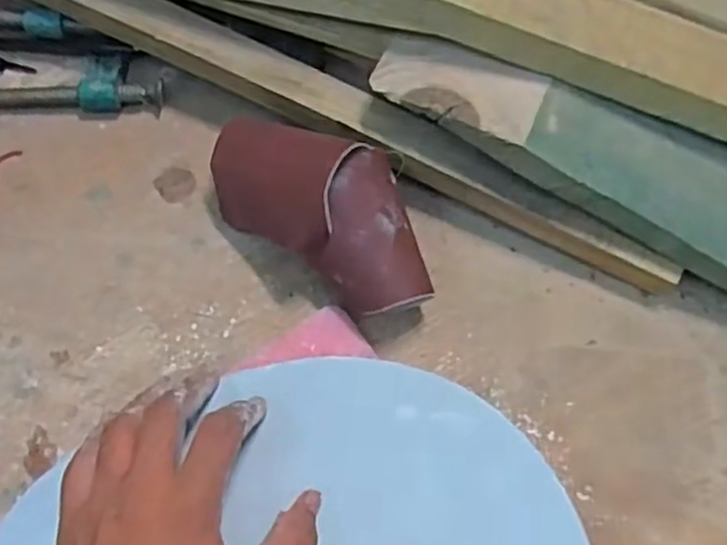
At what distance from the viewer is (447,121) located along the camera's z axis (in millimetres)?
446

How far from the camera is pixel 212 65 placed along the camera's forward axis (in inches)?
19.38

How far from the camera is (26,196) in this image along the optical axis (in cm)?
50.5

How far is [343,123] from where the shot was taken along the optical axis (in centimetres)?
47.3

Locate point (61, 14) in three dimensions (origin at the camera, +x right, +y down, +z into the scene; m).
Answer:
(-0.215, -0.184, 0.519)

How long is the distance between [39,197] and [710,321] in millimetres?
459

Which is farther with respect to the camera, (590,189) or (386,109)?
(386,109)

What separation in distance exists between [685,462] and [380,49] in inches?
12.53

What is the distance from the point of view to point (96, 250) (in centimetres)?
48.9

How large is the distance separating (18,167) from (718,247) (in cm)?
46.8

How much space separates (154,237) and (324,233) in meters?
0.13

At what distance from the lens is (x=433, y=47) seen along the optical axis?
457mm

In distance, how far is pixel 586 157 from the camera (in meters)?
0.44

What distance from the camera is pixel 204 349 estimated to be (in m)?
0.47

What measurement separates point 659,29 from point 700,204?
11.0 cm

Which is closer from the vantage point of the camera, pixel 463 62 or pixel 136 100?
pixel 463 62

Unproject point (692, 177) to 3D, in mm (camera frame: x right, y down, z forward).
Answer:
(205, -59, 455)

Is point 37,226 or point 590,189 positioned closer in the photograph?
point 590,189

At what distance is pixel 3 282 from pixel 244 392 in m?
0.20

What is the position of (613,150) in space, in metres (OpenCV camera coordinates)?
(0.152, -0.075, 0.444)

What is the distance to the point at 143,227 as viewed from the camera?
498 millimetres
